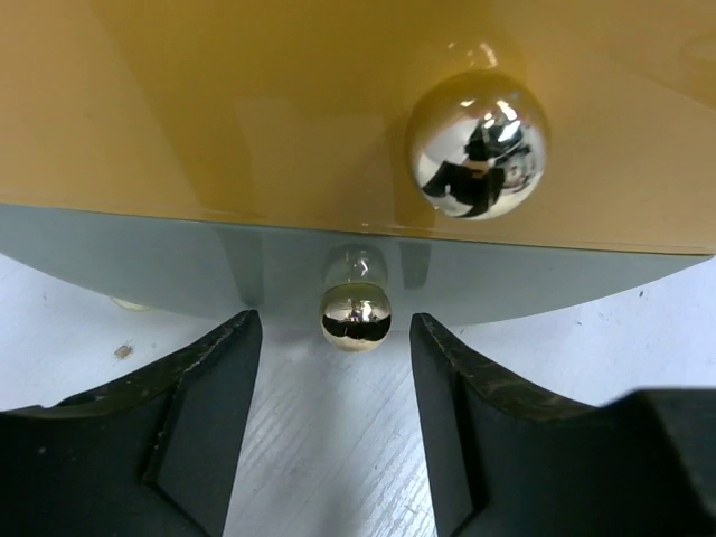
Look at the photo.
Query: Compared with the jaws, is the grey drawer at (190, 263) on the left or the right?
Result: Left
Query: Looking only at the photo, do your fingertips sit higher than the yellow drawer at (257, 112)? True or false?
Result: False
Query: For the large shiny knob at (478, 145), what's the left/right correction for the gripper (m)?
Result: 0.024 m right
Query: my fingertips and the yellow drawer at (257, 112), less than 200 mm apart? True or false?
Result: True
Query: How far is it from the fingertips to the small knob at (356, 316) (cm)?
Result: 3.5 cm
